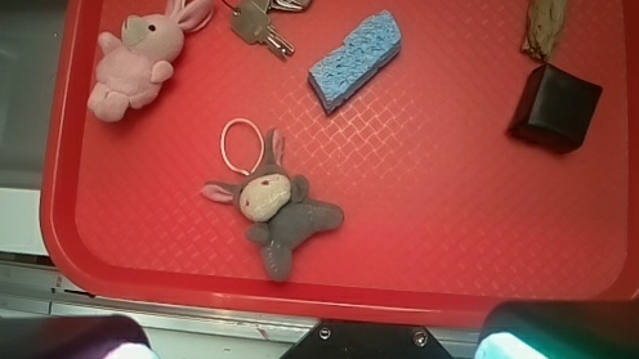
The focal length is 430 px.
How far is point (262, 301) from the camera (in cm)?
27.6
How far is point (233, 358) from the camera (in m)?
0.290
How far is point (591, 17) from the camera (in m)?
0.299
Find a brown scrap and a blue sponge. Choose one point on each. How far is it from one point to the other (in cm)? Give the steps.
Brown scrap: at (546, 13), depth ~ 28.8 cm
Blue sponge: at (356, 59), depth ~ 27.6 cm
Difference across the image ~ 14.3 cm
Depth difference = 28.8 - 27.6 = 1.2 cm
Total distance = sqrt(difference across the image**2 + depth difference**2) = sqrt(14.3**2 + 1.2**2) = 14.4 cm
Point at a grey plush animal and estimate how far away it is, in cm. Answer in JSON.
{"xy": [278, 209], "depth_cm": 25.9}
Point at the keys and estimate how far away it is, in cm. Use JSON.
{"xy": [258, 10], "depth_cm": 29.8}
